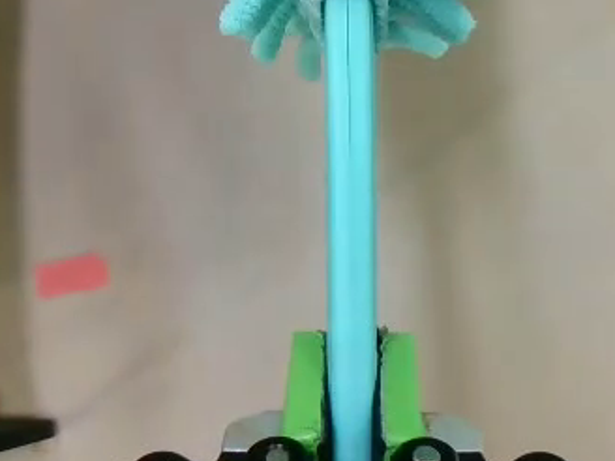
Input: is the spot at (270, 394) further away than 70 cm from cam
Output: No
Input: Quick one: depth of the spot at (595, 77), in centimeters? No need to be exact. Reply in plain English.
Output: The spot at (595, 77) has a depth from the camera of 34 cm.
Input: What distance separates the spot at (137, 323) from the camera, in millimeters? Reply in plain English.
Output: The spot at (137, 323) appears at a camera distance of 381 mm.
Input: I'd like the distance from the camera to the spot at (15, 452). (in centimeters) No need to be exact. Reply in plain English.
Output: In camera coordinates, the spot at (15, 452) has a depth of 39 cm.
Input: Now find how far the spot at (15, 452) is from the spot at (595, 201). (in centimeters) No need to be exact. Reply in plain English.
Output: Going straight from the spot at (595, 201) to the spot at (15, 452) covers 37 cm.
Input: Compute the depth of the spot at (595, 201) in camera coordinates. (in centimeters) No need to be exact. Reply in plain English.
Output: The distance between the lens and the spot at (595, 201) is 33 cm.
